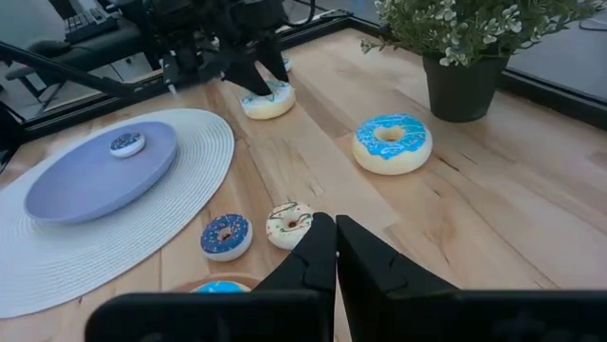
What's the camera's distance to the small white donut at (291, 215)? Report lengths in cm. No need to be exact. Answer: roughly 28 cm
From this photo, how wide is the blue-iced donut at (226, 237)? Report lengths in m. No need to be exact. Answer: roughly 0.05 m
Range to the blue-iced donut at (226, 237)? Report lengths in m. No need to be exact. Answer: roughly 0.28 m
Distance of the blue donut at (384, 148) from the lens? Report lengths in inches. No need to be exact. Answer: roughly 12 in
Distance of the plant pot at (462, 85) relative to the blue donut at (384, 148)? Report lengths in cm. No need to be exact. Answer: roughly 11 cm
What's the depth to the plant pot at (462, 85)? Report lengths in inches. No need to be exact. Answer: roughly 13 in
